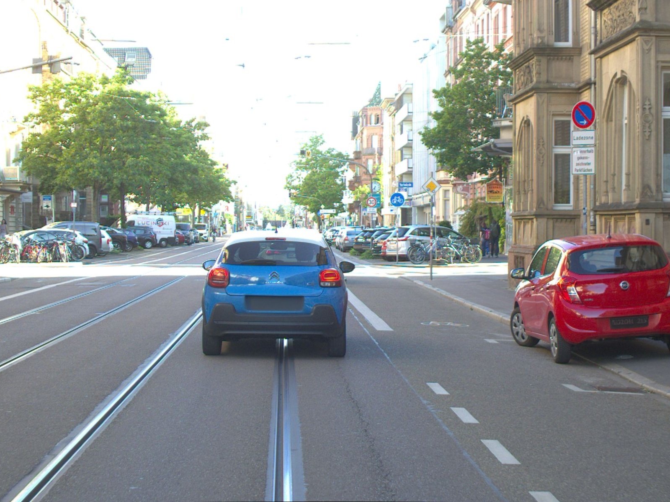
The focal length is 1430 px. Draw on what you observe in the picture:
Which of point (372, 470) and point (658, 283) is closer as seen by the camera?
point (372, 470)

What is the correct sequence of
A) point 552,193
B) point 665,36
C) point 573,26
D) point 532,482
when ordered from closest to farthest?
point 532,482
point 665,36
point 552,193
point 573,26

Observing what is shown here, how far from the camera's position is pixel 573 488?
861cm

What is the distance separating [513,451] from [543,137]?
23.8m

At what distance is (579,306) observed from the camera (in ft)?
55.0

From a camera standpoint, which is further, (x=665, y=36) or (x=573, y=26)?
(x=573, y=26)

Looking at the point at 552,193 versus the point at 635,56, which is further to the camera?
the point at 552,193

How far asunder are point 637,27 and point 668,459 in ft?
49.8

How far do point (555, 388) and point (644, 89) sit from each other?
34.7 ft

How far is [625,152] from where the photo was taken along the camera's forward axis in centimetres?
2490

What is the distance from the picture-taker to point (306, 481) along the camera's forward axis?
865 centimetres

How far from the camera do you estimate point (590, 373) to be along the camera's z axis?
52.6 ft

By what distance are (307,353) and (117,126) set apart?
59.7m

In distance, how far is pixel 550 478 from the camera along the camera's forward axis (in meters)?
8.99

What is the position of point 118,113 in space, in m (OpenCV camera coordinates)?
(-11.44, -7.23, 75.64)

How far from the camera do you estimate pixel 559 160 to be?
1266 inches

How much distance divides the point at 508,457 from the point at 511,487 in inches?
47.3

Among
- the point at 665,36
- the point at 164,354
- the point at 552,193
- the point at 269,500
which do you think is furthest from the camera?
the point at 552,193

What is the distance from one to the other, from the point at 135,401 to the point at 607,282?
6517 mm

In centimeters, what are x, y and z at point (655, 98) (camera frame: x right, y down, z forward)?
(506, -239, 2272)

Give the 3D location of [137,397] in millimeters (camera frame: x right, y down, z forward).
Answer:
(-1795, 1322, 13003)

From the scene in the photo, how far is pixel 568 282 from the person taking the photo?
17.0 metres

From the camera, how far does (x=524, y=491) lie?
8.41 m
